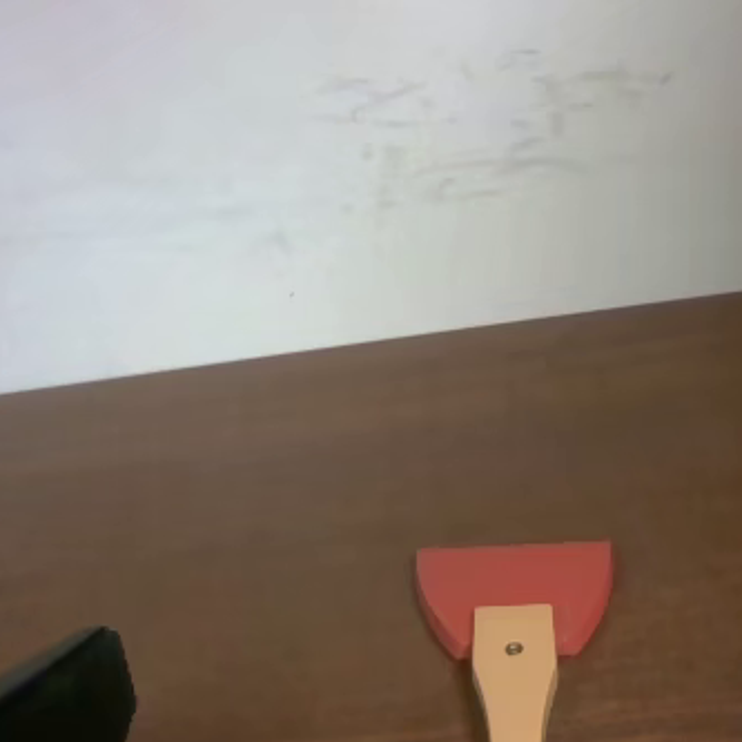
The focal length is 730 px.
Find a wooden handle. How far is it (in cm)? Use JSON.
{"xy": [511, 653], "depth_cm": 29.9}
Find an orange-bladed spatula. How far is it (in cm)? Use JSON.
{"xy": [511, 598], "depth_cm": 33.0}
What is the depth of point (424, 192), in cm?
57.9
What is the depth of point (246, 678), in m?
0.319
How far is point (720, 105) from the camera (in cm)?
57.1
